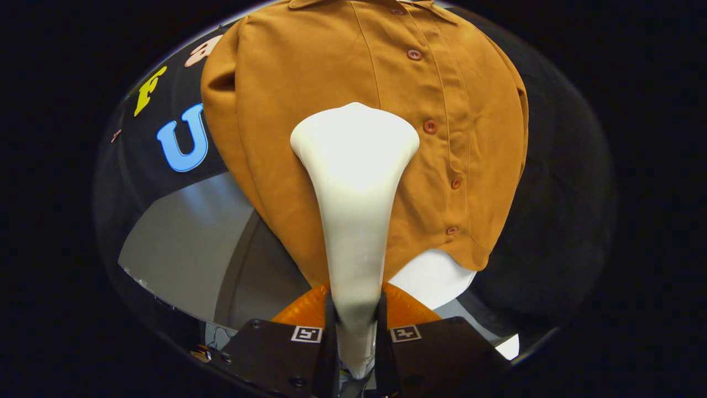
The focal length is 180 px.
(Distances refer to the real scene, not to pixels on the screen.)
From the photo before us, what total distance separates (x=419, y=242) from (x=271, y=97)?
258mm

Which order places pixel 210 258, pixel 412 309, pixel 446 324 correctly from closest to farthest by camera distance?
pixel 446 324, pixel 412 309, pixel 210 258

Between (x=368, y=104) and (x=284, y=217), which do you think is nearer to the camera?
(x=368, y=104)

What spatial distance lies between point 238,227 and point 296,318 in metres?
0.120

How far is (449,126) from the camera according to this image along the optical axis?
15.9cm

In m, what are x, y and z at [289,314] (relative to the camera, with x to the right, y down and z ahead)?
(-0.040, 0.074, 0.084)

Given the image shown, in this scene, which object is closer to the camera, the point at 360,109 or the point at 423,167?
the point at 360,109

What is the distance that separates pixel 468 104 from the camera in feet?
0.478

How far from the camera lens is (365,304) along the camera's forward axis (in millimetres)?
103

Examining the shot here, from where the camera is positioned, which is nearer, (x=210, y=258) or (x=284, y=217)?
(x=210, y=258)

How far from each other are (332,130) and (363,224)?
0.263 ft

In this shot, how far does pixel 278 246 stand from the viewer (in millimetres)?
218

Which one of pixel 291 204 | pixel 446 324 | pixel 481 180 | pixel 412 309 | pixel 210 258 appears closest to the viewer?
pixel 446 324

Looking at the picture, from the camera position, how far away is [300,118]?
137 millimetres

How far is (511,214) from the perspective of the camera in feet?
1.604

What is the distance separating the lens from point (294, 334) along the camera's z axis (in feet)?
0.195

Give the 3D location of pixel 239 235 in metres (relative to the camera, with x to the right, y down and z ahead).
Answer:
(-0.110, 0.032, 0.143)

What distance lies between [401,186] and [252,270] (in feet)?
0.598

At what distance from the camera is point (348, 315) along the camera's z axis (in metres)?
0.100

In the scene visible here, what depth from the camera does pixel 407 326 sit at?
6.7 centimetres

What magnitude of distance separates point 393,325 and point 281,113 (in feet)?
0.646

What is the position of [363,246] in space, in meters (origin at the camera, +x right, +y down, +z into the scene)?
(0.004, 0.028, 0.109)

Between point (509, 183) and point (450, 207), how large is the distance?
0.390 feet
